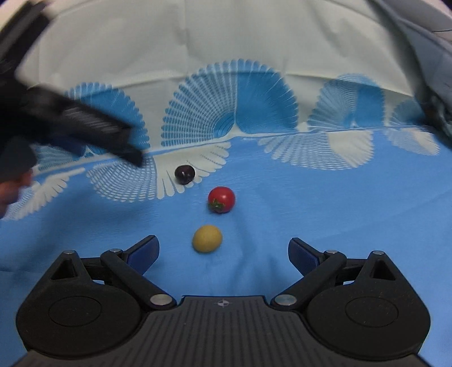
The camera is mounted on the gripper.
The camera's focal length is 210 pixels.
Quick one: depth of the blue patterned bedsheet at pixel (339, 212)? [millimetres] Approximately 228 mm.
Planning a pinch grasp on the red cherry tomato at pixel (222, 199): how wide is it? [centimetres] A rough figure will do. Approximately 3 cm.
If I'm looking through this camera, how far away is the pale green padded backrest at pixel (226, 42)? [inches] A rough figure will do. Approximately 13 in.
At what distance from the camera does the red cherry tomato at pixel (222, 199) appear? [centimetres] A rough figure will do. Approximately 24 cm.
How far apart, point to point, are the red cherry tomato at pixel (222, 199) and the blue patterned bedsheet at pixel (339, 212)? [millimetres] Approximately 143 mm.
